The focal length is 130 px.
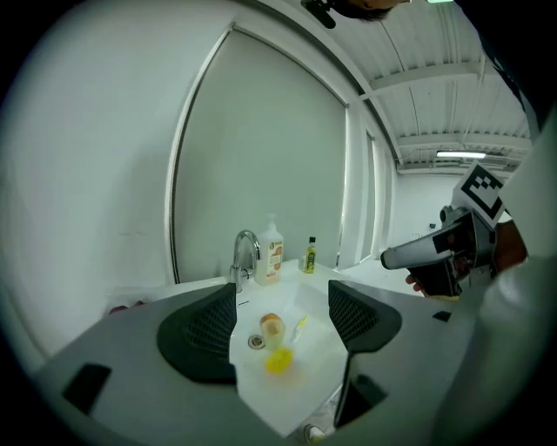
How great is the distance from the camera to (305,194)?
979mm

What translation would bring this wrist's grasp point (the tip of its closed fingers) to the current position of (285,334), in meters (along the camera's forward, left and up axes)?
(0.286, -0.017, -0.373)

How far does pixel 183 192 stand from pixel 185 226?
15.0 cm

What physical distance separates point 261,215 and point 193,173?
1.378 ft

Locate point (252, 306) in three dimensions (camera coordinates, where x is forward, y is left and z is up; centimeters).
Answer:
(45.3, 10.3, -33.5)

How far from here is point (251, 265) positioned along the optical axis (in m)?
0.553

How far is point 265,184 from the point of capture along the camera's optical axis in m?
0.762

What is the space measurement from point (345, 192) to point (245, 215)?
1.187 m

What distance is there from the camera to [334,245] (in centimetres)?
133.2

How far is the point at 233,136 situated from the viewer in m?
0.611

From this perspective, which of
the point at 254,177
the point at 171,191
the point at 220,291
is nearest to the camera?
the point at 220,291

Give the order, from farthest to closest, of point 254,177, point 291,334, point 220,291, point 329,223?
point 329,223, point 254,177, point 291,334, point 220,291

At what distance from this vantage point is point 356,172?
1.332 meters

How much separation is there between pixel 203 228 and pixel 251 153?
47.3 centimetres

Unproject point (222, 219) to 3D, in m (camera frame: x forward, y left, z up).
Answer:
(0.630, 0.285, 0.000)

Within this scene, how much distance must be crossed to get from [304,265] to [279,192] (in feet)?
1.540

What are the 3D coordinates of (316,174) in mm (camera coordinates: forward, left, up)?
(1038, -307, 377)

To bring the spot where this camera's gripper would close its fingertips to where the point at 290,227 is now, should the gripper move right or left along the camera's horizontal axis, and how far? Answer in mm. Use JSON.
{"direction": "right", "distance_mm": 68}

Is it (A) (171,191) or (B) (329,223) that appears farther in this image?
(B) (329,223)

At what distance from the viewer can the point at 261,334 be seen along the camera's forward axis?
388 mm

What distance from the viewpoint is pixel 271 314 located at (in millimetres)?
463

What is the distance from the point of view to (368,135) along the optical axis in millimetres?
1868

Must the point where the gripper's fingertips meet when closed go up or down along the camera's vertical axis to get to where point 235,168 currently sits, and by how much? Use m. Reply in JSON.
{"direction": "up", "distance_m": 0.322}

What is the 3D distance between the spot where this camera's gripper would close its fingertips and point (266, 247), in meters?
0.409

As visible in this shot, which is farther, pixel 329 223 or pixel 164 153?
pixel 329 223

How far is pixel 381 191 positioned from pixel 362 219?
1274mm

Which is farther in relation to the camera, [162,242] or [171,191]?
[171,191]
